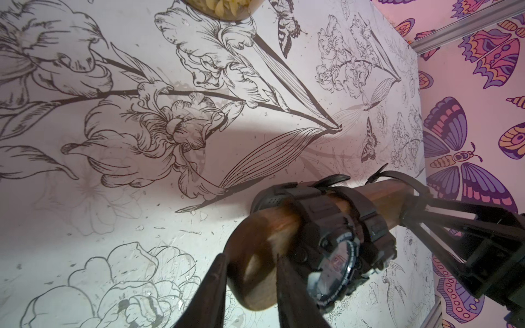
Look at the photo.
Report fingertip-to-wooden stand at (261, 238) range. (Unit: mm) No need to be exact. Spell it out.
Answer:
Sixteen millimetres
